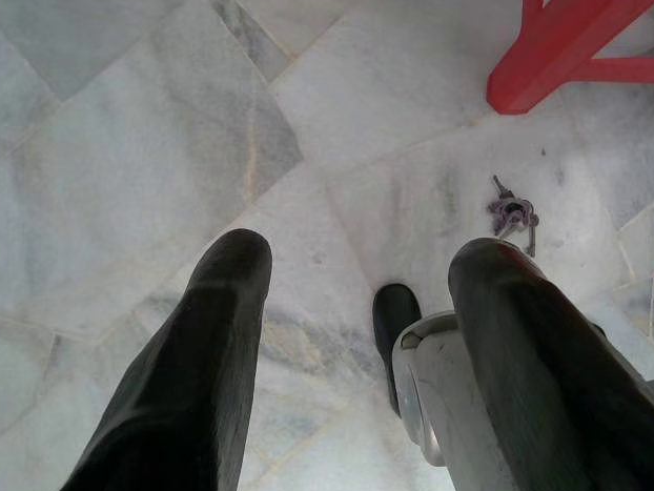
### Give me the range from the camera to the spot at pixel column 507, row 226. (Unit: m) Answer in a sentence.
The spot at pixel column 507, row 226 appears at a camera distance of 0.640m.

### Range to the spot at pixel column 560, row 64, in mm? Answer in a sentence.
Measured from the camera, the spot at pixel column 560, row 64 is 513mm away.

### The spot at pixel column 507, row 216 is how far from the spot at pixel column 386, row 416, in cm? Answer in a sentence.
As the crow flies, the spot at pixel column 386, row 416 to the spot at pixel column 507, row 216 is 35.1cm.

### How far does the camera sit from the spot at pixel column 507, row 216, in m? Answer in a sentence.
In camera coordinates, the spot at pixel column 507, row 216 has a depth of 0.639m.

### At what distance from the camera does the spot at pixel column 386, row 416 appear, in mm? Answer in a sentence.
From the viewpoint of this photo, the spot at pixel column 386, row 416 is 636mm away.

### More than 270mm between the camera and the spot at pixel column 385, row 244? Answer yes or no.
yes

